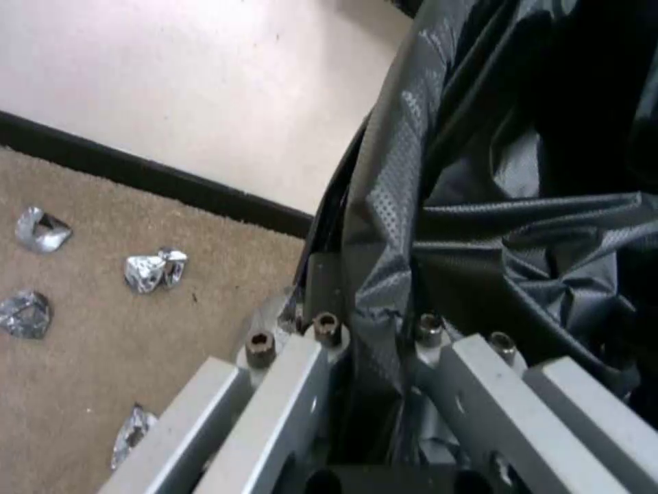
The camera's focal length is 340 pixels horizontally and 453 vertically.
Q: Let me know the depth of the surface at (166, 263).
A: 21.8 in.
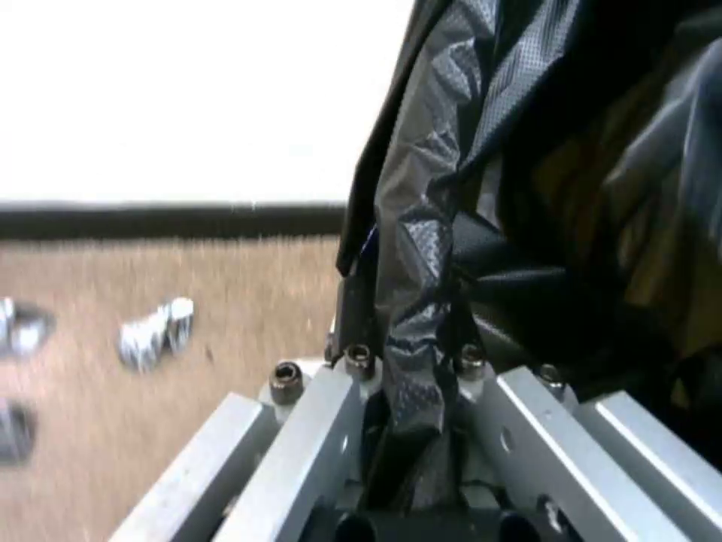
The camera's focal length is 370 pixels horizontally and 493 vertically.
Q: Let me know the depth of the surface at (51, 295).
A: 18.9 in.
